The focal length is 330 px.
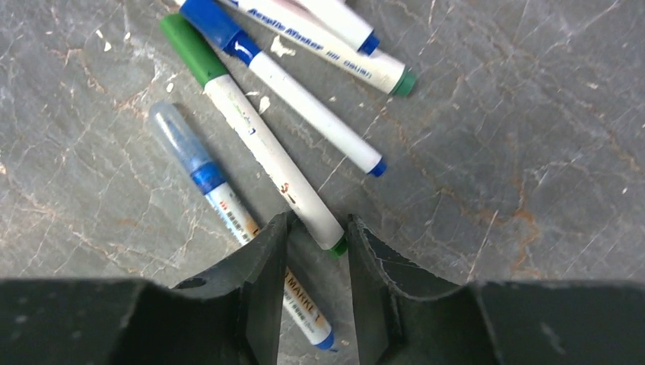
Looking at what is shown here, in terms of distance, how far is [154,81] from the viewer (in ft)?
0.472

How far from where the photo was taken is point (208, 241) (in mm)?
157

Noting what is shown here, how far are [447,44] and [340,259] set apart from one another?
0.349 feet

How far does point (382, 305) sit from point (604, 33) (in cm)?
15.1

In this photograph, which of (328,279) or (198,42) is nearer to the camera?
(198,42)

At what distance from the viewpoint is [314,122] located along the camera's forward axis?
137 millimetres

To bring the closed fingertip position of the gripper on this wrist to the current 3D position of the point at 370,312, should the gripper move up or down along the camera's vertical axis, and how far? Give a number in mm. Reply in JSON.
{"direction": "down", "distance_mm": 18}

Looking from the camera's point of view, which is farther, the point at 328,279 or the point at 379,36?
the point at 328,279

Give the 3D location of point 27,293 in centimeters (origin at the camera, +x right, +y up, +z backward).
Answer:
(-3.0, -1.1, -3.4)

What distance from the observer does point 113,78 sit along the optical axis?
0.144 m

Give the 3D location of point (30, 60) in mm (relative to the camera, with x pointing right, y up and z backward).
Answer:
(-128, 54, -144)

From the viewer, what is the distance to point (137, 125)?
14.8 centimetres

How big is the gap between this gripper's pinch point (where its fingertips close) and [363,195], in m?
0.024

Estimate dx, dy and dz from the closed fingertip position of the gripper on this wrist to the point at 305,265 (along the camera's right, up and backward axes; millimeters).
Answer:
(-6, -23, -8)

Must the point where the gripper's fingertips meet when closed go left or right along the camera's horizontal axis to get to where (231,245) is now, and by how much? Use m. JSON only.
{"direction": "left", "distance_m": 0.041}

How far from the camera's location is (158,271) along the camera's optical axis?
6.31 inches

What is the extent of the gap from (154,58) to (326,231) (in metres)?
0.107

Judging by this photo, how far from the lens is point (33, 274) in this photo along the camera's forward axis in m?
0.163

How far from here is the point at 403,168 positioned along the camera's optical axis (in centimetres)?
14.8

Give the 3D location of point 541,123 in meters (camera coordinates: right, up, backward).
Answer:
(0.097, 0.026, -0.143)

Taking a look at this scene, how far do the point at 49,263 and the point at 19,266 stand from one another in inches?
0.61

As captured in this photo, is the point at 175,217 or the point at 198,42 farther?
the point at 175,217

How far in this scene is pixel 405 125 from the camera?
0.474ft

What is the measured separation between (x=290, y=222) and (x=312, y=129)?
0.144 feet

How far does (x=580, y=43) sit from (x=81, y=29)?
0.698 feet
